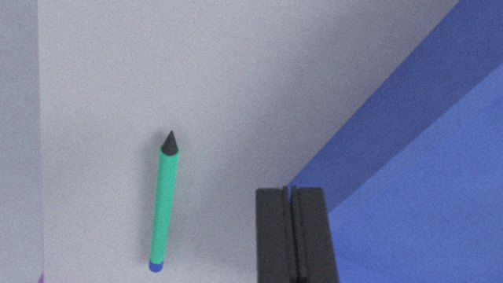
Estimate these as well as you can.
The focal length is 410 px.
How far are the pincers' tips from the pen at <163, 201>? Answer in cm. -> The pen at <163, 201> is 10.4 cm away.
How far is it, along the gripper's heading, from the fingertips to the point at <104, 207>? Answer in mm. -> About 68 mm, forward only.
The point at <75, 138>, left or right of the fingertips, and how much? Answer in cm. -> From here, 9.1 cm to the left.
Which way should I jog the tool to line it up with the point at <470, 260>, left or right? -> Confirmed: right.
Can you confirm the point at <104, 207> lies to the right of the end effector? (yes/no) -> No.
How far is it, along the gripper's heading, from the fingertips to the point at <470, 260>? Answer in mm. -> Still 40 mm.
